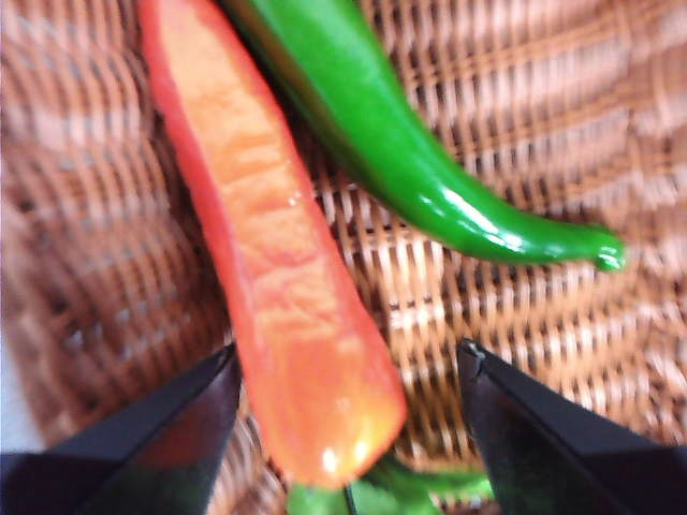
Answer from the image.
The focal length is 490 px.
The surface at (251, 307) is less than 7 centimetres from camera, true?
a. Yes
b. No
b. No
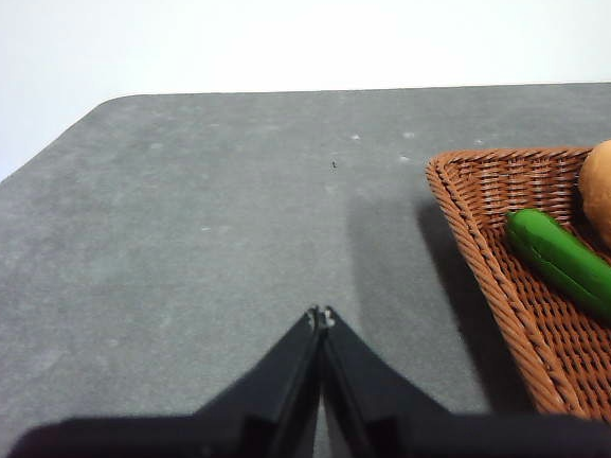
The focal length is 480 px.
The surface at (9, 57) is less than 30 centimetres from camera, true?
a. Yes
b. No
b. No
